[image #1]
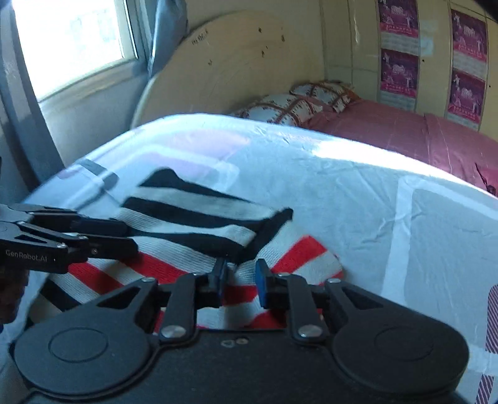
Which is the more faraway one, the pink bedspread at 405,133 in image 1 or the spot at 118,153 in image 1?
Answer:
The pink bedspread at 405,133 in image 1
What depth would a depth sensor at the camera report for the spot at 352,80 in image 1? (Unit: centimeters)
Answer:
186.0 cm
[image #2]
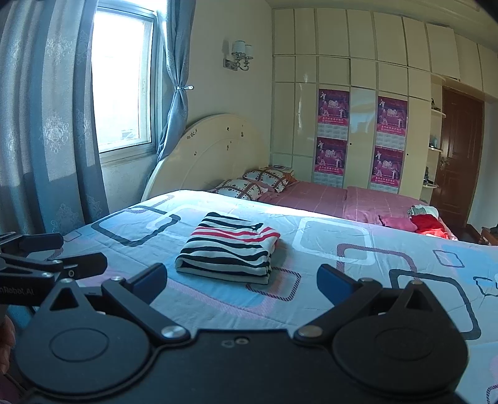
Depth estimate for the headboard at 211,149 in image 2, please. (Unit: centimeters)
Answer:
171.3 cm
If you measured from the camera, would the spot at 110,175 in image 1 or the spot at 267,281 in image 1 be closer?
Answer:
The spot at 267,281 in image 1
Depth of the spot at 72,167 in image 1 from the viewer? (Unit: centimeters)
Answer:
43.3 cm
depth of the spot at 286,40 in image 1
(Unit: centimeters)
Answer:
128.0 cm
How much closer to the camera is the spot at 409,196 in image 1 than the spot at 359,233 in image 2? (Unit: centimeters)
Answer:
47.4 cm
